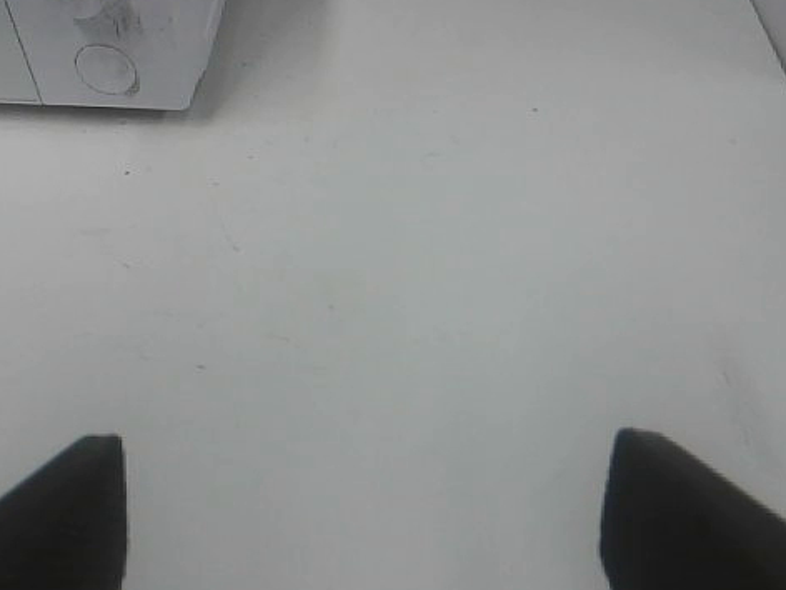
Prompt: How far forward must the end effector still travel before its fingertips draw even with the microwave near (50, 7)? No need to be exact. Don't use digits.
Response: Three hundred ninety-two millimetres.

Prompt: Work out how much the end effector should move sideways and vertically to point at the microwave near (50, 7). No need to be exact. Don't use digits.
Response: Left one hundred sixty-seven millimetres; up forty-six millimetres.

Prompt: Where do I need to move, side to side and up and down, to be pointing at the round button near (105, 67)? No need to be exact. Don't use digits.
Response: Left one hundred forty-six millimetres; up eleven millimetres.

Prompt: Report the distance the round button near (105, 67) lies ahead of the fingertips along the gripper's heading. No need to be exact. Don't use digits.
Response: Four hundred eleven millimetres.

